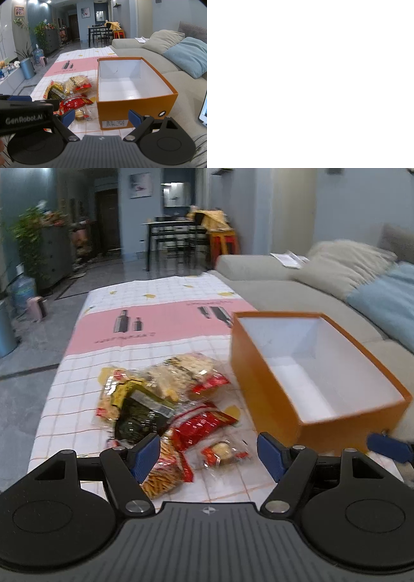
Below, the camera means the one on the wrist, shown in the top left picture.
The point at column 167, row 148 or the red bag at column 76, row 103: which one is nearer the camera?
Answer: That would be the point at column 167, row 148.
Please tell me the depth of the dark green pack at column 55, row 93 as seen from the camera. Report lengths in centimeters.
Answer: Approximately 32.3 cm.
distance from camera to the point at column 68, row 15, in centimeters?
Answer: About 396.8 cm from the camera.
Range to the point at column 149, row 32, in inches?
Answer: Roughly 82.5 in from the viewpoint.
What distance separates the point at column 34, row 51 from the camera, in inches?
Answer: About 77.6 in from the camera.
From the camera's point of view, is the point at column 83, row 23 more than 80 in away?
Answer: yes
